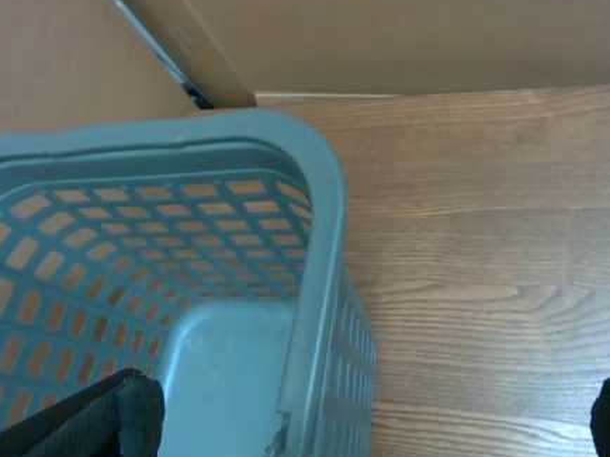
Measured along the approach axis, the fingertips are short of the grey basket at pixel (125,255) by 28 centimeters.
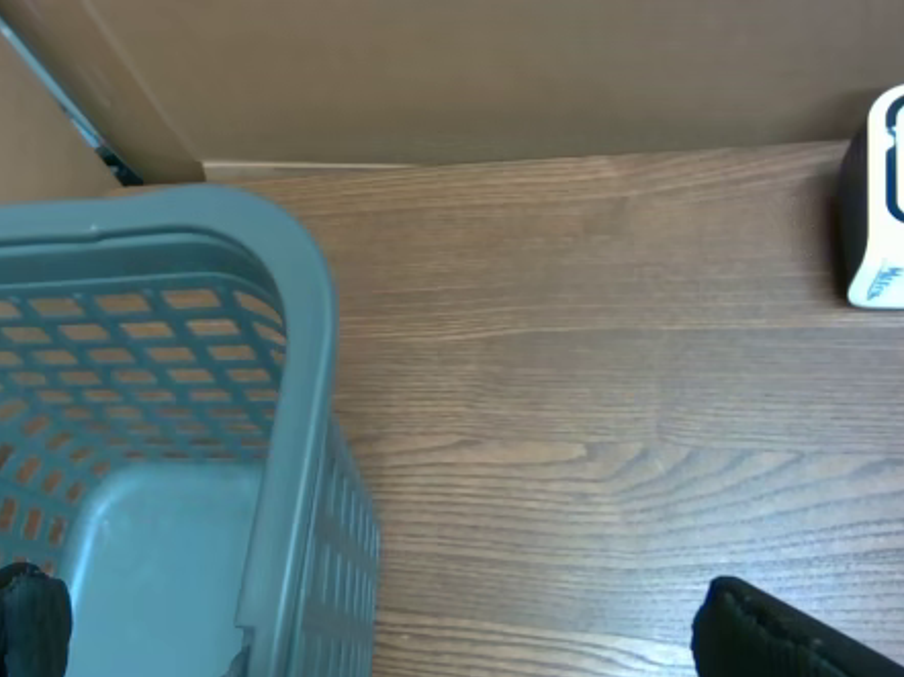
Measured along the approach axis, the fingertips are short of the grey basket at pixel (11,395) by 27 centimeters.
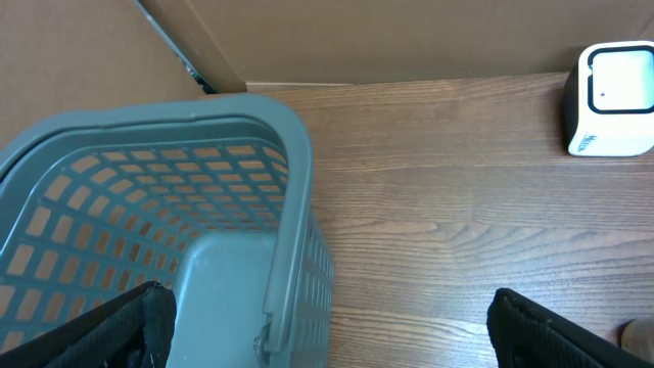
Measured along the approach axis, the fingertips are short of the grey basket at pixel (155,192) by 27 centimeters.
